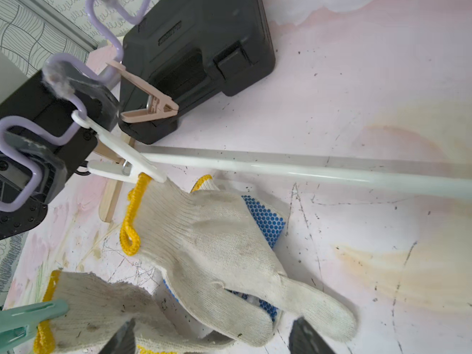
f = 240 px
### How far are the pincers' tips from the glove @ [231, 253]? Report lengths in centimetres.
11.1 cm

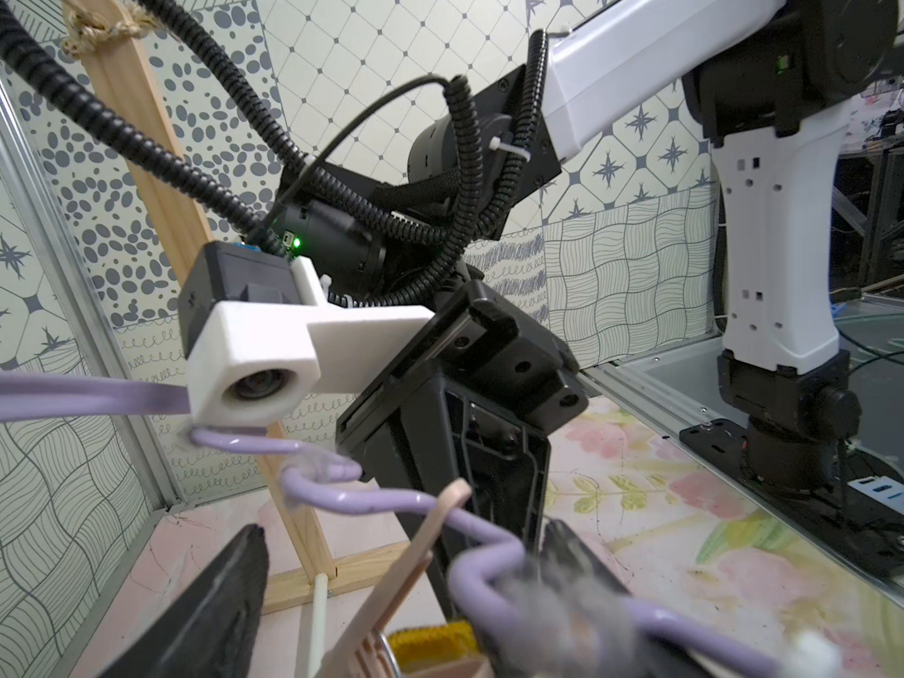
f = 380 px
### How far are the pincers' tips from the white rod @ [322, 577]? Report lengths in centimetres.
35.6 cm

